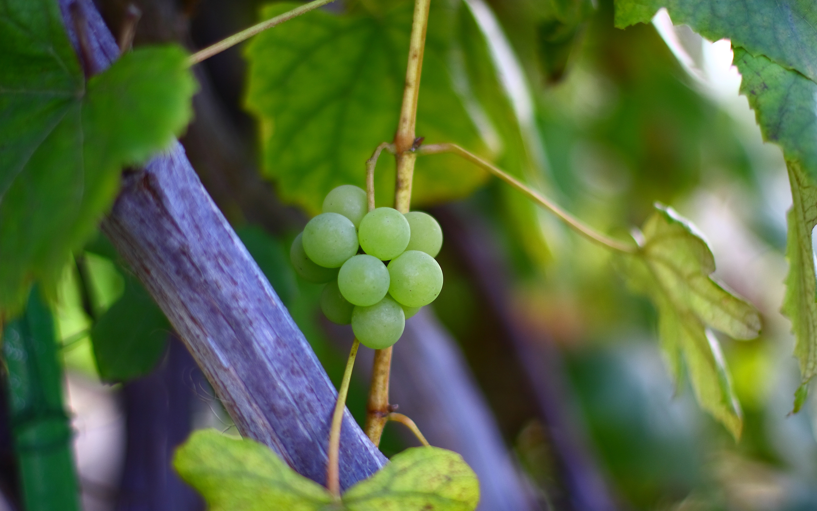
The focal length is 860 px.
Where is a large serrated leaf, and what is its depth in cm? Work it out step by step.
Position in the image: (293, 491)
Endpoints: (176, 469), (477, 491)
Size in the image = sqrt((477 - 176)^2 + (491 - 469)^2) = 302 px
Physical size: about 6.7 cm
Depth = focal length * physical size / size in the image = 860 * 6.7 / 302 = 19.1 cm
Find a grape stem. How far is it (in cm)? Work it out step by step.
Position in the image: (533, 196)
Endpoints: (423, 145), (635, 252)
Size in the image = sqrt((635 - 423)^2 + (252 - 145)^2) = 237 px
Physical size: about 7.3 cm
Depth = focal length * physical size / size in the image = 860 * 7.3 / 237 = 26.5 cm
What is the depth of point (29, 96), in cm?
20.3
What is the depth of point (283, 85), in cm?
32.6
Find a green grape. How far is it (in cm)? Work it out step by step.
Position in the image: (415, 279)
Endpoints: (410, 250), (420, 306)
Size in the image = sqrt((420 - 410)^2 + (306 - 250)^2) = 57 px
Physical size: about 1.4 cm
Depth = focal length * physical size / size in the image = 860 * 1.4 / 57 = 21.1 cm
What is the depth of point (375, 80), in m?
0.339
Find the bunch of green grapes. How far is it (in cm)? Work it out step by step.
Position in the image: (369, 263)
Endpoints: (324, 201), (413, 314)
Size in the image = sqrt((413 - 324)^2 + (314 - 201)^2) = 144 px
Physical size: about 3.6 cm
Depth = focal length * physical size / size in the image = 860 * 3.6 / 144 = 21.5 cm
